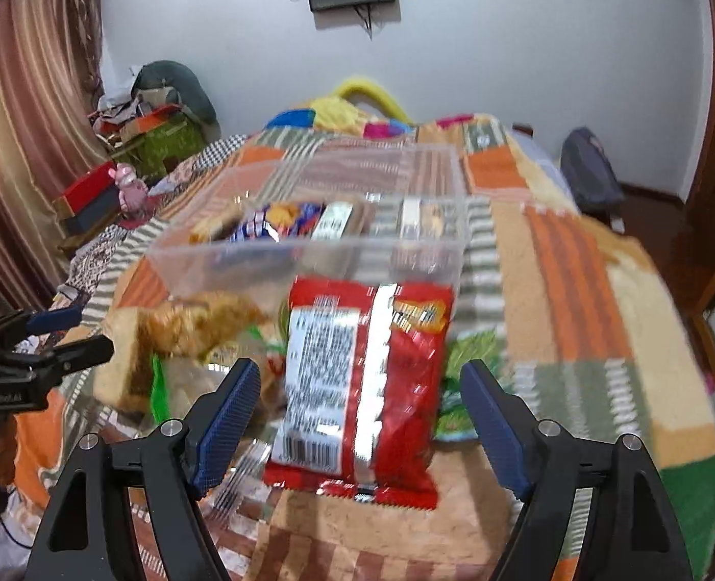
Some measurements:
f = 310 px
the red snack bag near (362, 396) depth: 5.5 inches
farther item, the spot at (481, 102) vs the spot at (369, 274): The spot at (481, 102)
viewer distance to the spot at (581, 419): 5.4 inches
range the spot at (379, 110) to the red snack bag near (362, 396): 62.0 inches
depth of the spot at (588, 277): 8.1 inches
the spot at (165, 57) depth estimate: 48.3 inches
